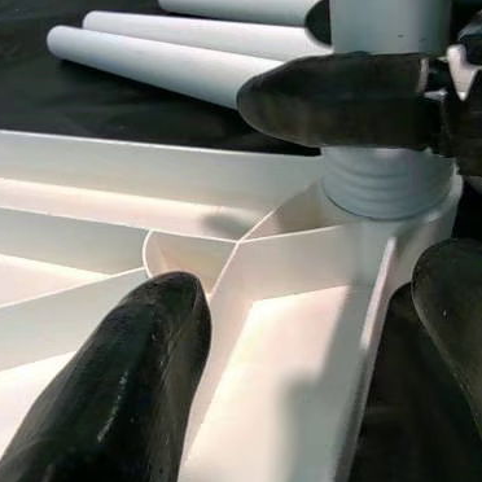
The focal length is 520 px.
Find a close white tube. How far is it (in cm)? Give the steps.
Pixel: (206, 74)
Endpoints: (157, 86), (165, 43)
Apparent size = √((165 - 157)² + (86 - 43)²) = 44 px
True size ≈ 2.6 cm
Distance = focal length · true size / apparent size = 520 · 2.6 / 44 = 30.7 cm
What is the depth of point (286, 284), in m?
0.18
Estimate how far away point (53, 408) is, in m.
0.06
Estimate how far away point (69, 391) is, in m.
0.06
